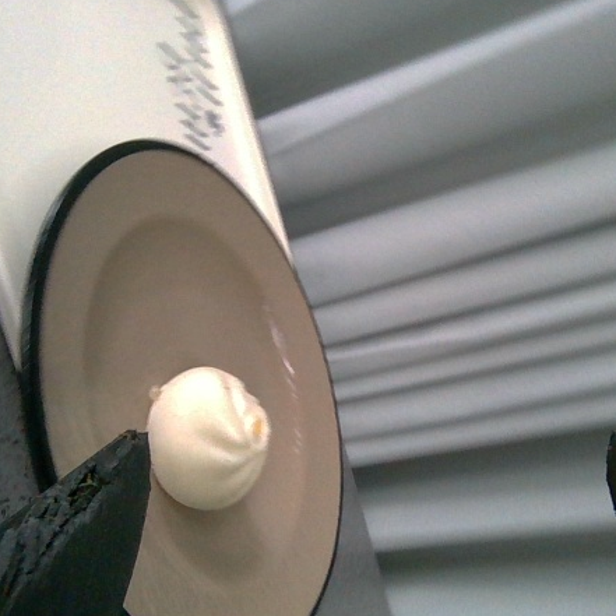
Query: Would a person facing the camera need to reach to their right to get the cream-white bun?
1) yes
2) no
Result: 1
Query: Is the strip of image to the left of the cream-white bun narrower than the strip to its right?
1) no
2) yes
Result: 2
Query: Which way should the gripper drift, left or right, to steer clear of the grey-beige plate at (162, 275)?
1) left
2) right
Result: 2
